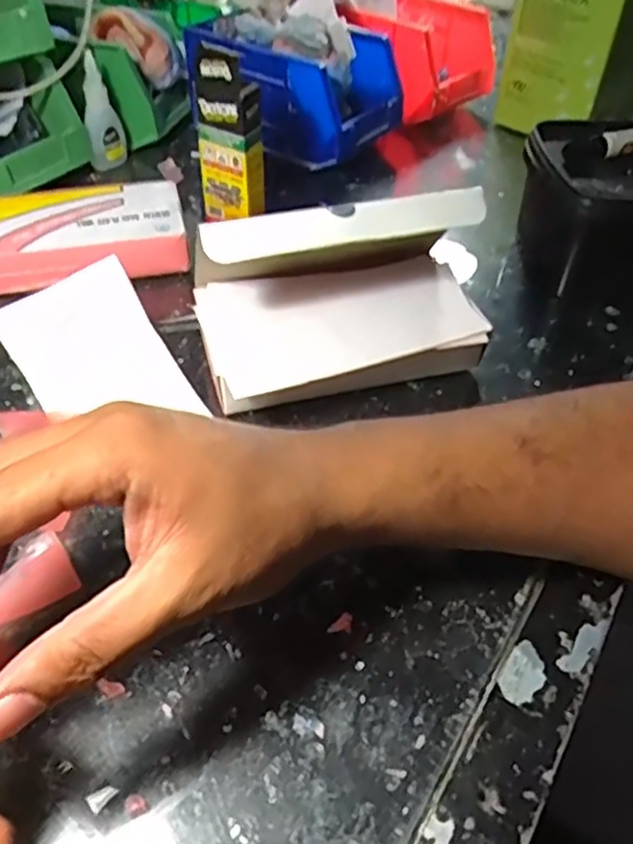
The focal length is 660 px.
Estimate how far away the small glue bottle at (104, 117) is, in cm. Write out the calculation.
Endpoints: (88, 48), (110, 170)
True size ≈ 10.1 cm
Size in pixels = √((110 − 88)² + (170 − 48)²) = 124 px
Distance = focal length × true size / size in pixels = 660 × 10.1 / 124 = 53.8 cm
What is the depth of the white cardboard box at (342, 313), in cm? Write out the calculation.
Endpoints: (193, 265), (483, 220)
True size ≈ 15.9 cm
Size in pixels = √((483 − 193)² + (265 − 220)²) = 293 px
Distance = focal length × true size / size in pixels = 660 × 15.9 / 293 = 35.8 cm
